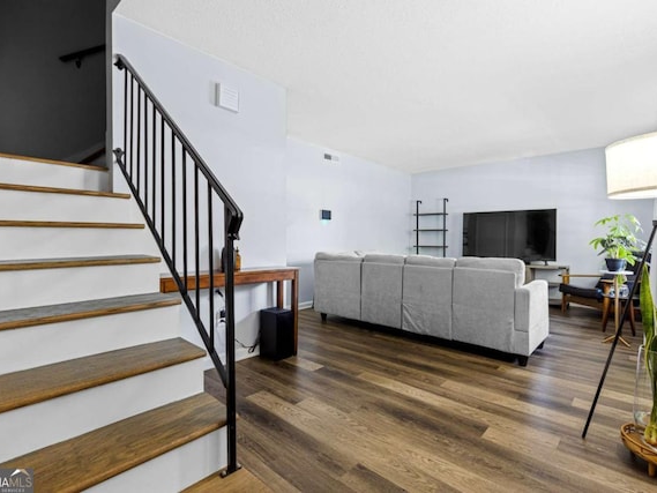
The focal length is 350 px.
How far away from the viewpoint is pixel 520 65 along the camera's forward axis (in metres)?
2.99

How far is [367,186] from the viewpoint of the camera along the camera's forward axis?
21.9 ft

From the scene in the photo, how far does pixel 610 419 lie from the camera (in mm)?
2073

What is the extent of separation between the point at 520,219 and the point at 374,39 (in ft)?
16.0

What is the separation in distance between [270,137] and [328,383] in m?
2.26

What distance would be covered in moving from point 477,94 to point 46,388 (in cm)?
405

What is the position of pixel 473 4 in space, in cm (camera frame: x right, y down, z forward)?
(93, -155, 222)

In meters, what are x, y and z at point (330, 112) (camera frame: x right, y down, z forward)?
(0.03, -1.62, 4.20)

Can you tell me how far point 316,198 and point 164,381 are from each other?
4.41 meters

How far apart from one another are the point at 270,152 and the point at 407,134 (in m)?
2.51

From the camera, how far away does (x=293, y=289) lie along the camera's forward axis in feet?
10.4

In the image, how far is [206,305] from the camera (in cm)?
282

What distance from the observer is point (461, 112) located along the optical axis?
4150 mm

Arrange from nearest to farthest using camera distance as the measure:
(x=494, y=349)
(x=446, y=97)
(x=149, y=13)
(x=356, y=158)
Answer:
(x=149, y=13), (x=494, y=349), (x=446, y=97), (x=356, y=158)

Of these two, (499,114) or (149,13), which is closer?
(149,13)

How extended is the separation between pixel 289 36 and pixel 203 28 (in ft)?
2.05

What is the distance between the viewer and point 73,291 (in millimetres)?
1624

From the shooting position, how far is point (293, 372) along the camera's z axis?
109 inches

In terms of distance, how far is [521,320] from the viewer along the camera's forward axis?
294cm

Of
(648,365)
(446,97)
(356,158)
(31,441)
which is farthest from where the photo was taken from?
(356,158)

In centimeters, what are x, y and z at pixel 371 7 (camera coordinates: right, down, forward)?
(28, -157, 228)

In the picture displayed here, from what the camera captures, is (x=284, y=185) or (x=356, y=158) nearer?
(x=284, y=185)
